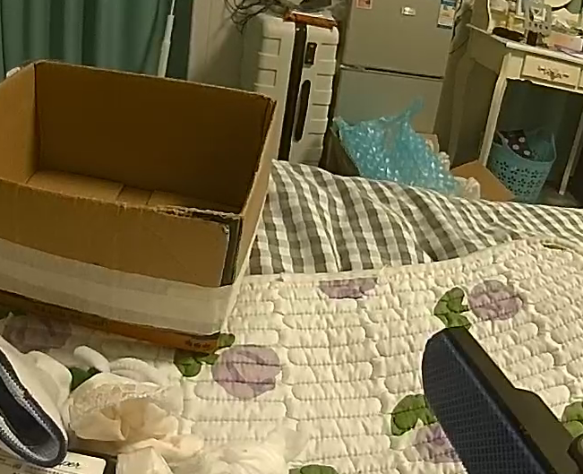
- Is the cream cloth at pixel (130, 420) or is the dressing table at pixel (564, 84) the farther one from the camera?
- I'd go with the dressing table.
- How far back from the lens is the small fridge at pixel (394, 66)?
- Roughly 1.782 meters.
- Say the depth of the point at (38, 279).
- Estimated at 0.314 meters.
